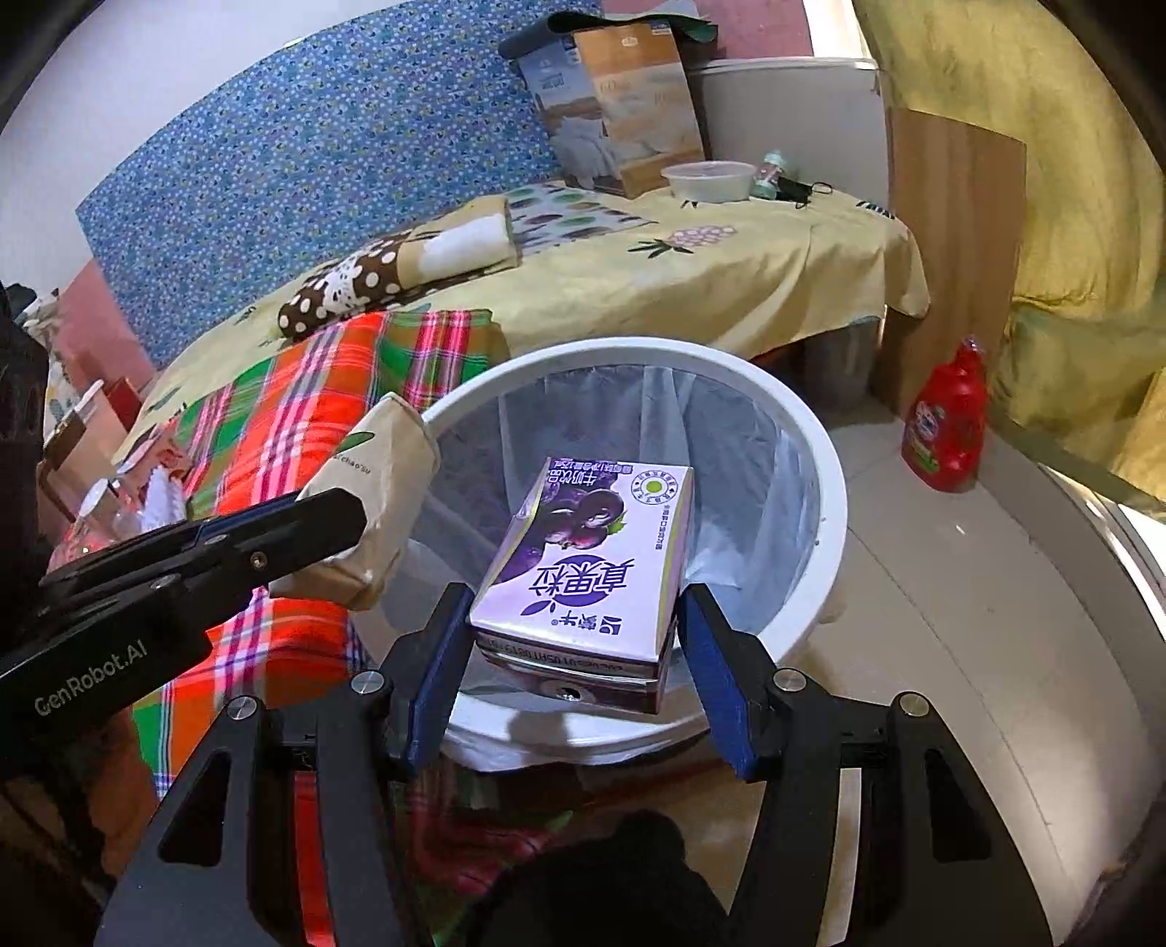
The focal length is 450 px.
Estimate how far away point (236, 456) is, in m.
0.297
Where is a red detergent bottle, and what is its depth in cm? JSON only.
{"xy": [945, 422], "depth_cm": 60.9}
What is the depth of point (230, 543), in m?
0.090
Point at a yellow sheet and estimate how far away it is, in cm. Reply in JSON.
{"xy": [791, 274], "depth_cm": 57.6}
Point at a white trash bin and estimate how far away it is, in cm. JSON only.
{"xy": [767, 530], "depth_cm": 23.2}
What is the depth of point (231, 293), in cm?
108.3
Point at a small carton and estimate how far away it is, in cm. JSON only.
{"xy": [573, 606], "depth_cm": 10.5}
